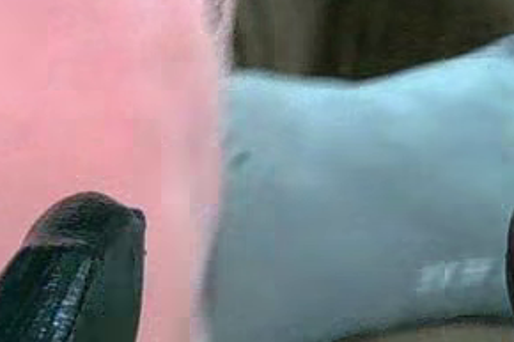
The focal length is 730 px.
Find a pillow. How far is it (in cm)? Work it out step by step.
Pixel: (374, 192)
Edges: (375, 81), (407, 325)
Span in the image = sqrt((407 - 375)**2 + (325 - 81)**2) = 246 px
Actual span ~ 19.2 cm
Depth = focal length * actual span / span in the image = 730 * 19.2 / 246 = 57.0 cm
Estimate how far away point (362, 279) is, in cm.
51.7
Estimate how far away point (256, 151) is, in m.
0.51
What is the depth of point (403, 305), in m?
0.54
